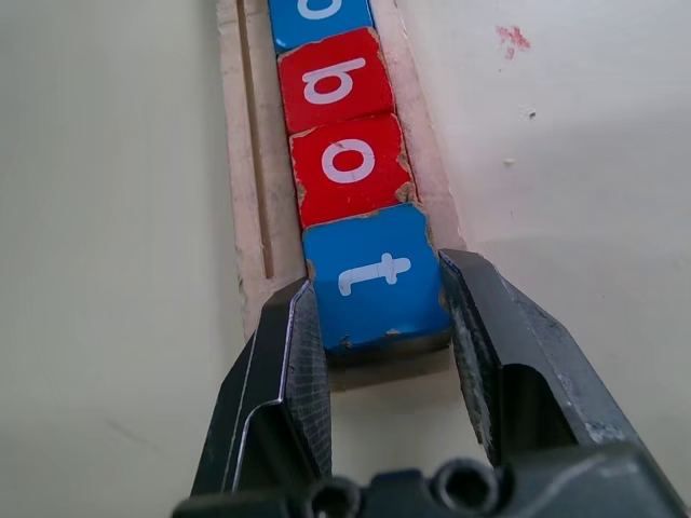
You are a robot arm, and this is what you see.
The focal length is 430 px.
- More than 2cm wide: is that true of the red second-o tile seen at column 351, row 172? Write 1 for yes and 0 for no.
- 1
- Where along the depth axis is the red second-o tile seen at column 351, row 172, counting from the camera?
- 4.5in
